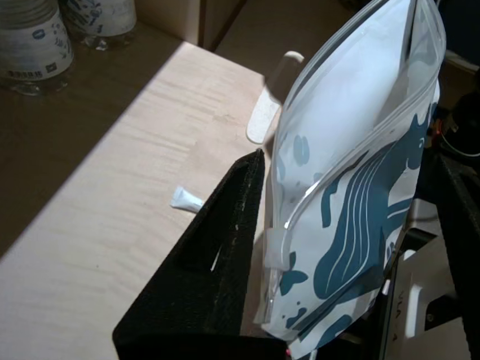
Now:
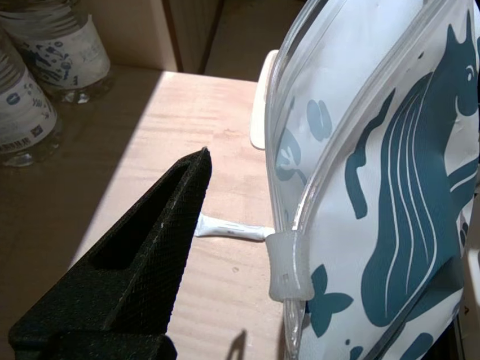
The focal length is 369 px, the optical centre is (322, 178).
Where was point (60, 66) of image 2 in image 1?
[89, 13]
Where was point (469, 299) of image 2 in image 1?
[400, 328]
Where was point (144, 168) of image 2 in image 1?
[141, 129]
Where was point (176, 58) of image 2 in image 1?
[199, 31]
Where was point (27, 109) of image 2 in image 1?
[49, 46]
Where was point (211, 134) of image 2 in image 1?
[212, 114]
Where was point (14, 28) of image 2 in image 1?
out of view
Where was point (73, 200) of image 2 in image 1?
[67, 140]
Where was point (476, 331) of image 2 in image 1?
[397, 358]
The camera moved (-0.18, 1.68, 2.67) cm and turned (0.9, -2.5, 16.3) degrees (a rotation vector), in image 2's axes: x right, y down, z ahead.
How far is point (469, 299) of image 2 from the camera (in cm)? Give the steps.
Same point in image 1: (400, 328)
Lens distortion: small
Corrected for the turn = (400, 328) rotated by (-0.9, 2.5, -16.3) degrees = (458, 306)
Shift in x = 458 - 469 = -11 px
Pixels from centre = 458 - 322 = 136 px
Depth = (focal length · move right - pixels from centre · move ahead) / shift = (369 · (-0.18) - 136 · 2.67) / (-11) = (-66.42 - 363.12) / (-11) = -429.54 / (-11) = 39.0 cm
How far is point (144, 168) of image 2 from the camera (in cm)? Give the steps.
Same point in image 1: (141, 129)
Lens distortion: small
Corrected for the turn = (141, 129) rotated by (-0.9, 2.5, -16.3) degrees = (155, 185)
Shift in y = 185 - 168 = 17 px
Pixels from centre = 185 - 178 = 7 px
Depth = (focal length · move down - pixels from centre · move ahead) / shift = (369 · 1.68 - 7 · 2.67) / 17 = (619.92 - 18.69) / 17 = 601.23 / 17 = 35.4 cm
